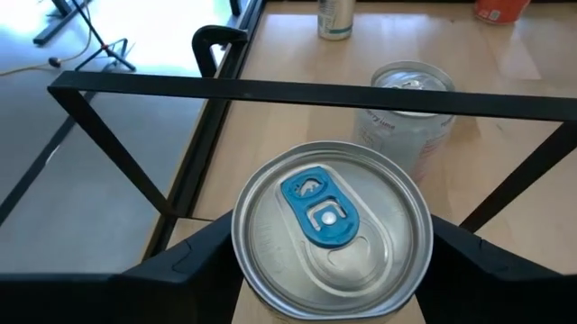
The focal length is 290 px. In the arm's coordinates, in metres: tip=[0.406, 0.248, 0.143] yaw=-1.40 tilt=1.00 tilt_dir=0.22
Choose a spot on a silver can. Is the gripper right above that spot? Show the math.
Silver can: at (339, 19)
Where the gripper would land: (318, 216)
Error right in the image ≈ 0.048 m
Error up in the image ≈ 0.356 m
Image right, in the arm's axes = (cos(yaw), sin(yaw)) = (cos(-1.40), sin(-1.40)) = (0.170, -0.985)
Image up, in the arm's axes = (-sin(yaw), cos(yaw)) = (0.985, 0.170)
Move = error right × image right + error up × image up = 0.048 × (0.170, -0.985) + 0.356 × (0.985, 0.170) = (0.359, 0.013) m
Goal = tip + move = (0.406, 0.248) + (0.359, 0.013) = (0.765, 0.261) m
Length of the move = √(0.359² + 0.013²) = 0.359 m
Lined up (within 0.02 m)? 0.359 ≥ 0.02, so no
